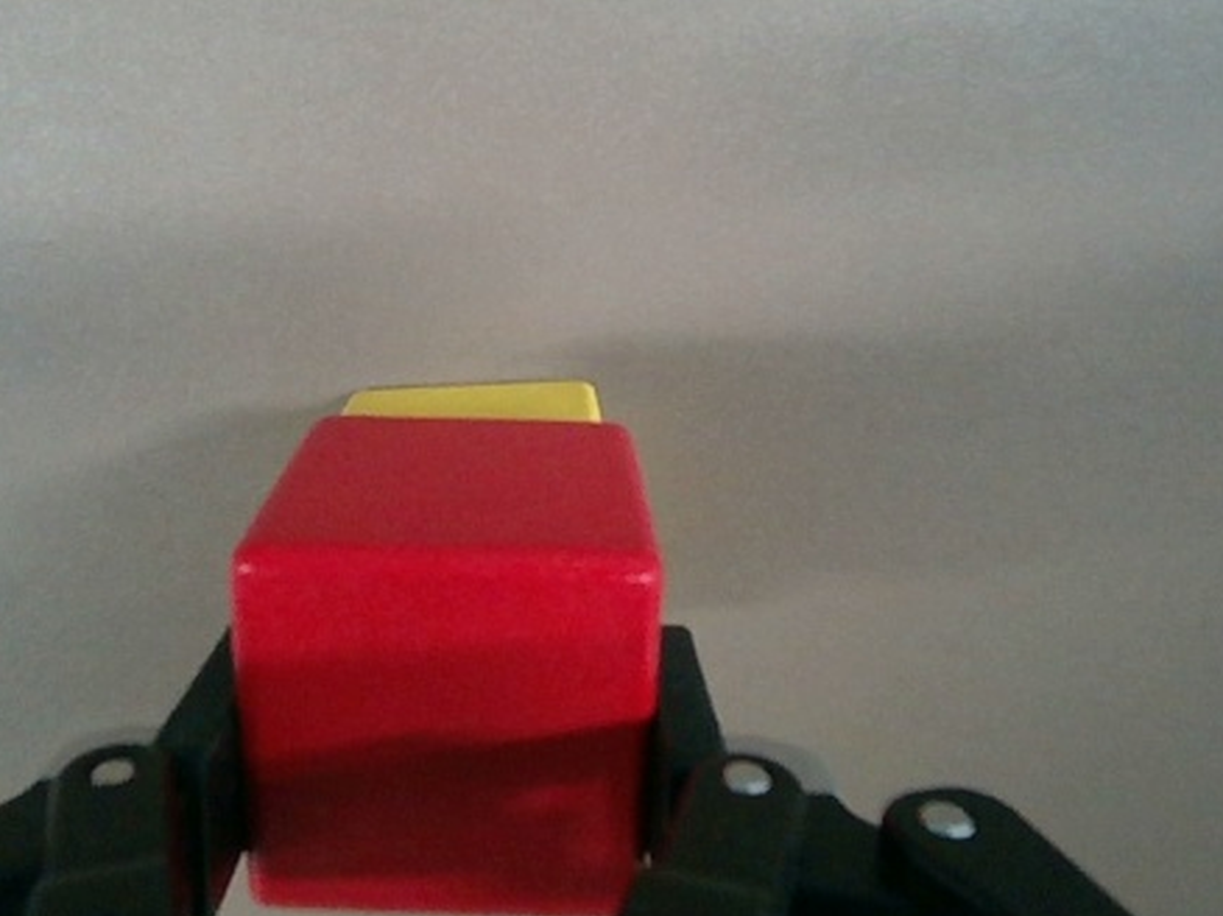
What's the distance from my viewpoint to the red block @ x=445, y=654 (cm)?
12.6 centimeters.
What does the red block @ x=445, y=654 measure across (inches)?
2.0 inches.
